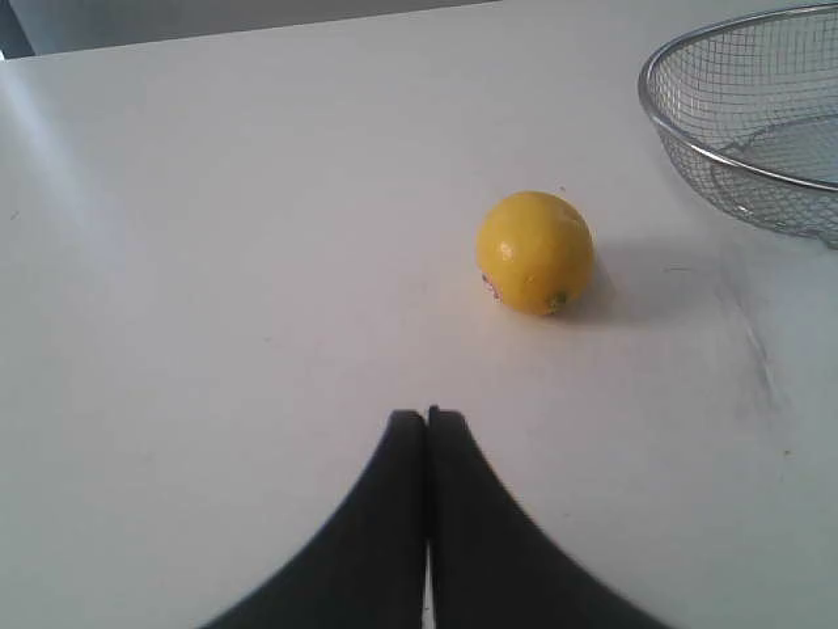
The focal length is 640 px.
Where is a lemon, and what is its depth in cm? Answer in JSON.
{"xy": [533, 239], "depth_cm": 29.1}
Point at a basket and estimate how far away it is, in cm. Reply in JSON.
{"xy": [740, 92], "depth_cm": 44.0}
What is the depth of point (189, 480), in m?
0.27
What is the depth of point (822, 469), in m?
0.25
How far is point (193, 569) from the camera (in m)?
0.24
